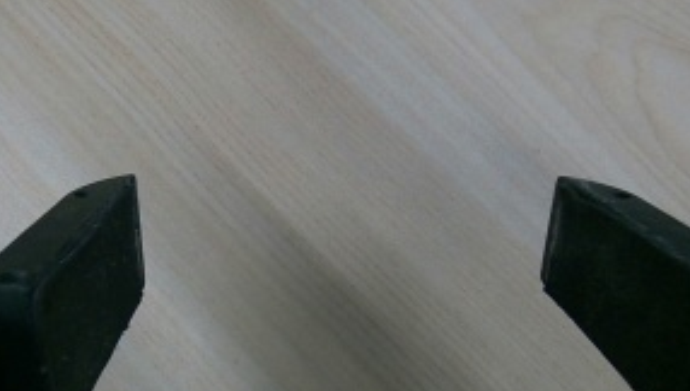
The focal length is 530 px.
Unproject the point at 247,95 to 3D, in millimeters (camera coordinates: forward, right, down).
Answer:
(146, -28, -29)

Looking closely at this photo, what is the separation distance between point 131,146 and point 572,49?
0.130 m

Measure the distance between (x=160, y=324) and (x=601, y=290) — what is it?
102 millimetres

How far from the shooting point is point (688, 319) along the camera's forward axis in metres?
0.071

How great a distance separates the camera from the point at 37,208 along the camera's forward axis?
136 mm

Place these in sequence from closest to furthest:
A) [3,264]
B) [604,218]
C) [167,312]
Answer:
[3,264], [604,218], [167,312]

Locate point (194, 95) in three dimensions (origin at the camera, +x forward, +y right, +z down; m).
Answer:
(0.145, -0.043, -0.028)

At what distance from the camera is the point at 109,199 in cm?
8.1

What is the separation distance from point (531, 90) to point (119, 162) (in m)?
0.119

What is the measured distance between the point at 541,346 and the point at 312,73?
96 millimetres

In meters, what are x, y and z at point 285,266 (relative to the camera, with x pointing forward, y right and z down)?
(0.140, -0.016, 0.019)

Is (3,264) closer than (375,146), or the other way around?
(3,264)

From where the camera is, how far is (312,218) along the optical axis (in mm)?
143

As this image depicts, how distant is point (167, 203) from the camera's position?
0.458 ft

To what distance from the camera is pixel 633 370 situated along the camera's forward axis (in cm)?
8.2

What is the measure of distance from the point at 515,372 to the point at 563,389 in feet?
0.043

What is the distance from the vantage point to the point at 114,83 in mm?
143

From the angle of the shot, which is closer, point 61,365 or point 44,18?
point 61,365

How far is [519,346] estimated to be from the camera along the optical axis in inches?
5.66

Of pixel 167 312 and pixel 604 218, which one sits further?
pixel 167 312

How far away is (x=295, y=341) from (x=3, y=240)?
0.271 feet

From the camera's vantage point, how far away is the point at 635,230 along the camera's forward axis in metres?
0.079

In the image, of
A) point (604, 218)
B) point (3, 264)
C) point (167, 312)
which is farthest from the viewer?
point (167, 312)
